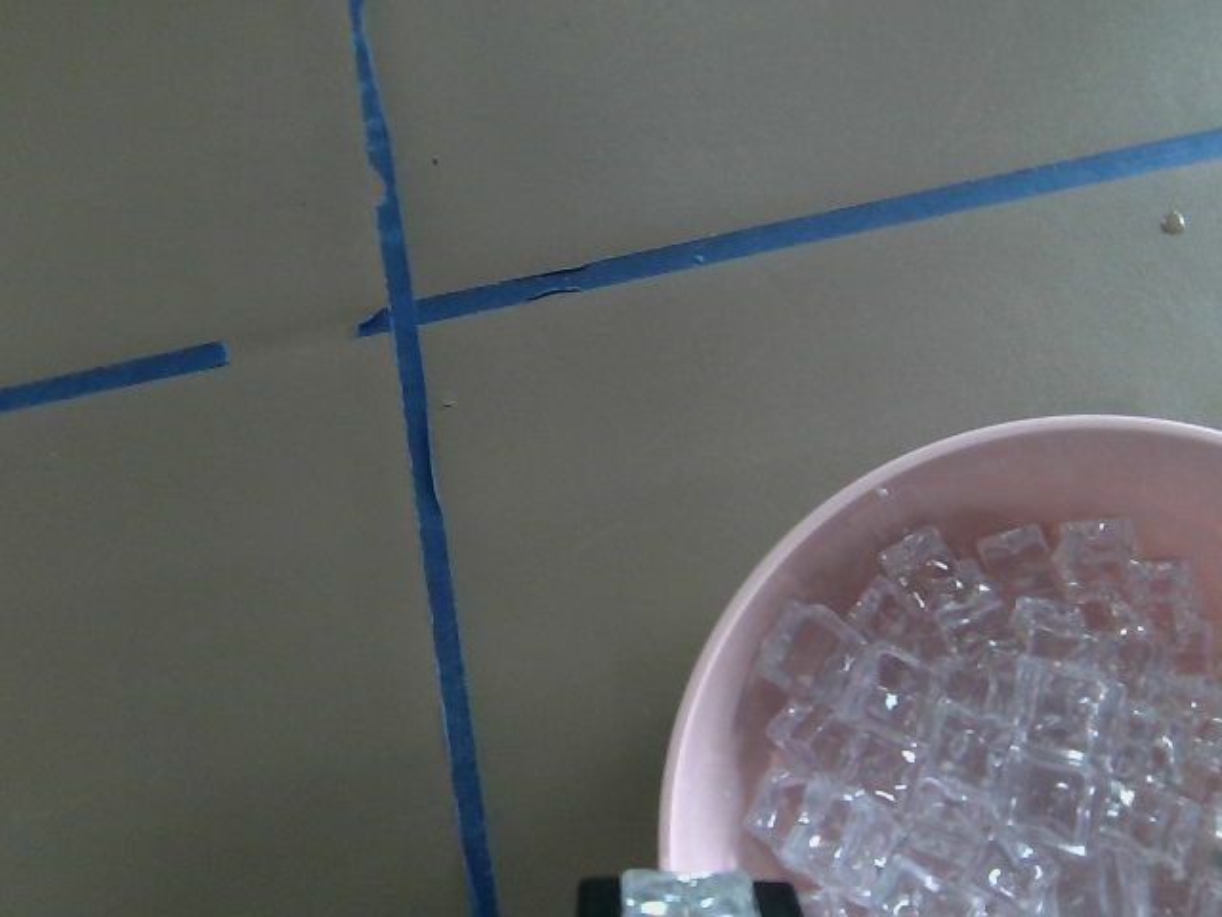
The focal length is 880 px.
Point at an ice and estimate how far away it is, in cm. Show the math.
Pixel: (808, 654)
Edges: (787, 692), (834, 613)
Span in pixels = √((834 − 787)² + (692 − 613)²) = 92 px
Physical span ≈ 2.7 cm
Distance from the camera = focal length × physical span / span in pixels = 880 × 2.7 / 92 = 25.8 cm
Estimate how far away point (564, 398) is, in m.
0.33
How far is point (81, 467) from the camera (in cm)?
34.5
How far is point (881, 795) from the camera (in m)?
0.26
